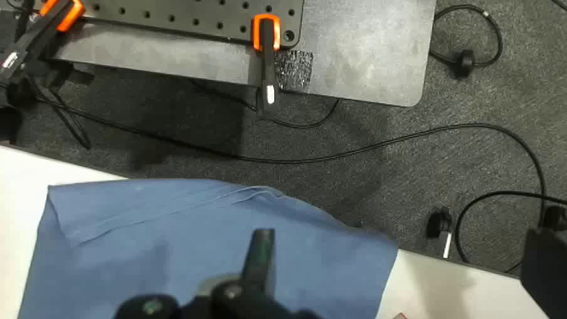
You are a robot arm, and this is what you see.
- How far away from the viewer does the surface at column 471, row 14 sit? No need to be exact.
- 51 in
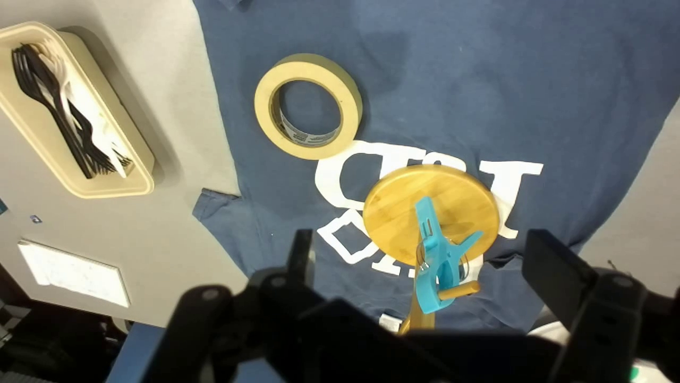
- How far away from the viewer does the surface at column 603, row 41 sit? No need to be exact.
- 12 in
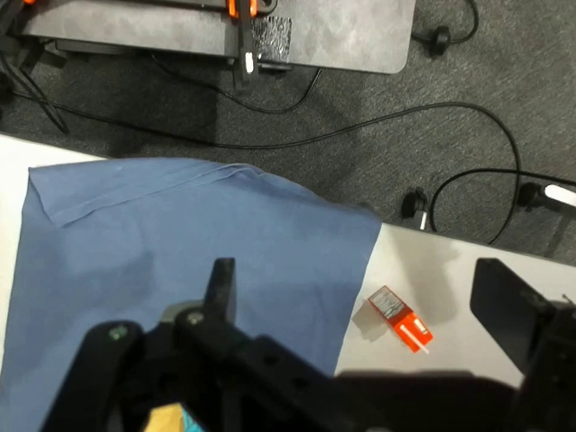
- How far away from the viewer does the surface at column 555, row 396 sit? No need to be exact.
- 3 in
